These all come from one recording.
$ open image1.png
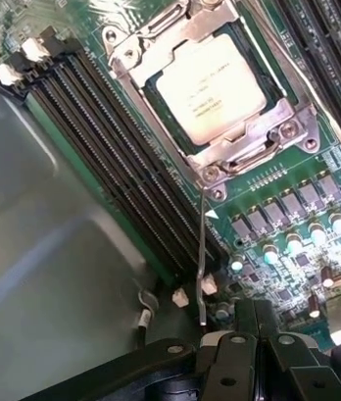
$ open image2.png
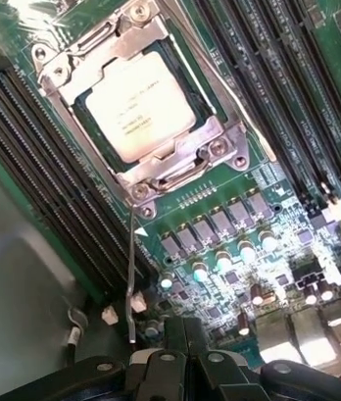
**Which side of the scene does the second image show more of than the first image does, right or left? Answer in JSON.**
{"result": "right"}

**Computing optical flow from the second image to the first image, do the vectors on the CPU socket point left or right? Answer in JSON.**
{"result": "right"}

